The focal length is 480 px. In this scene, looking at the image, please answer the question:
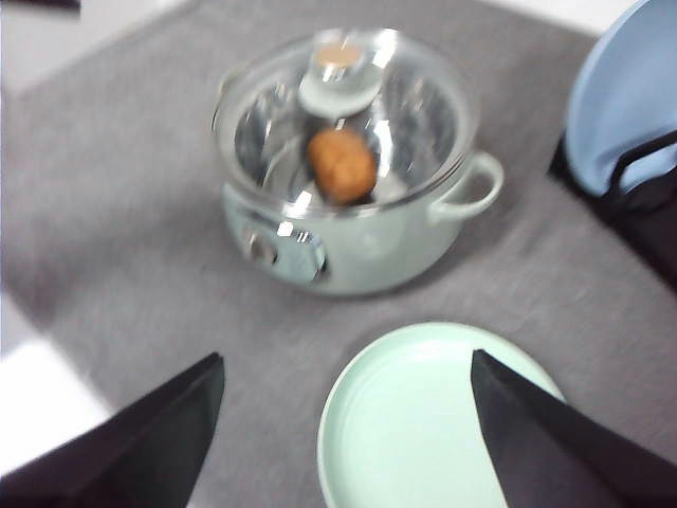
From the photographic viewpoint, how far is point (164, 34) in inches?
31.91

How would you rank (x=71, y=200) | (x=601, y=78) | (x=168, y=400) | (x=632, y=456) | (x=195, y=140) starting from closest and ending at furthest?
(x=632, y=456)
(x=168, y=400)
(x=601, y=78)
(x=71, y=200)
(x=195, y=140)

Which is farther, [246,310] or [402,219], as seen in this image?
[246,310]

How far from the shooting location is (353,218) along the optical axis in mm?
372

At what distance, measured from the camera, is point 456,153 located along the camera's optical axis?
40.9 centimetres

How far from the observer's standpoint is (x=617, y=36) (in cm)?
42.1

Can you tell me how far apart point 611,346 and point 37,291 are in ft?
1.908

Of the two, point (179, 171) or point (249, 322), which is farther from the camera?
point (179, 171)

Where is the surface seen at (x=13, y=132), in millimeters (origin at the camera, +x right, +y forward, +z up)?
(-481, 689, 172)

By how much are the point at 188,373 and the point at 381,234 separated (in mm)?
290

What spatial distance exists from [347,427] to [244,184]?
22.2cm

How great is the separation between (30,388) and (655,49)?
67.9cm

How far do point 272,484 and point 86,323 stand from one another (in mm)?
258

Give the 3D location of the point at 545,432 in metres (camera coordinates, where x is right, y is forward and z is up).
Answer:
(0.036, 0.087, -0.032)

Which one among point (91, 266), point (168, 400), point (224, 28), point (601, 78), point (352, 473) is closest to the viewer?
point (168, 400)

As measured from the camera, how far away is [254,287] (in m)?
0.500

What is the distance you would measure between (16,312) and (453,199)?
0.463 metres

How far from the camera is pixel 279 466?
0.396m

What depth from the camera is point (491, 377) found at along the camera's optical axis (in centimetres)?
10.9

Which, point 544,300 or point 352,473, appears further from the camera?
point 544,300

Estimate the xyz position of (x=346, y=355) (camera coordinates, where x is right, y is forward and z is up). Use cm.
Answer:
(-0.1, 44.8, -9.6)

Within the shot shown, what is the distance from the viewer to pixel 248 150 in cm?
47.9

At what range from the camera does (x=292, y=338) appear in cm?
46.2
